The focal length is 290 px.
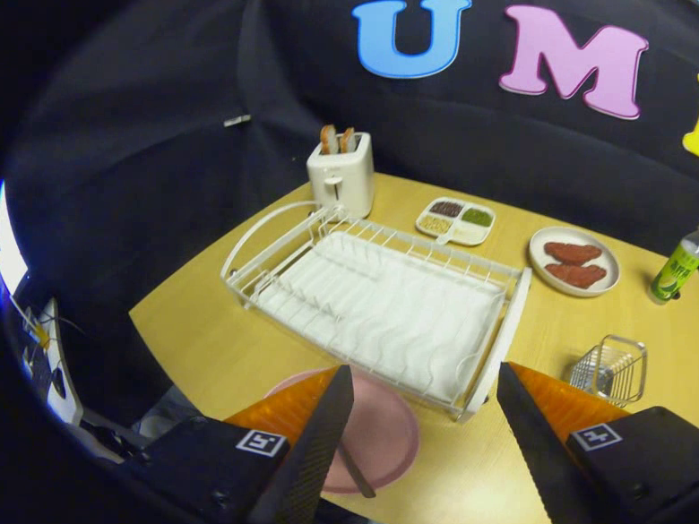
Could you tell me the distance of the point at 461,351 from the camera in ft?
1.159

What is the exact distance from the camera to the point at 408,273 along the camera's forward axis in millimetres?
486

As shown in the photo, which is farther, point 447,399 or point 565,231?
point 565,231

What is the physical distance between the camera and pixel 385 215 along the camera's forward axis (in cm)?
66.2

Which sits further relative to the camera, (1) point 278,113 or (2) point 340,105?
(1) point 278,113

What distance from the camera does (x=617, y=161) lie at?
0.446 metres

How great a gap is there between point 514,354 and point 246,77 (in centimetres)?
113.9

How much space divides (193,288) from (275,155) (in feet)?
2.086

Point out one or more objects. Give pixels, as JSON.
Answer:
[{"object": "thin metal spoon", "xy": [355, 472]}]

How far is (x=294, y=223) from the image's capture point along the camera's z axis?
665 millimetres

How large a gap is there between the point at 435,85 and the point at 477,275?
558 millimetres

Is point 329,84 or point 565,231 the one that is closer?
point 565,231

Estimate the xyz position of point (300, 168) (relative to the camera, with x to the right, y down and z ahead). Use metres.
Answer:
(-0.188, -0.371, 0.993)

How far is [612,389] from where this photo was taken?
236 millimetres

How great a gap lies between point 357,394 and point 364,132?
0.782 metres

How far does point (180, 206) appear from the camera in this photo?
2.763 feet

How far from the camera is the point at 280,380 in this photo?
366 millimetres

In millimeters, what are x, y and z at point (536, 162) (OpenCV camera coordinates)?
(451, -292, 585)
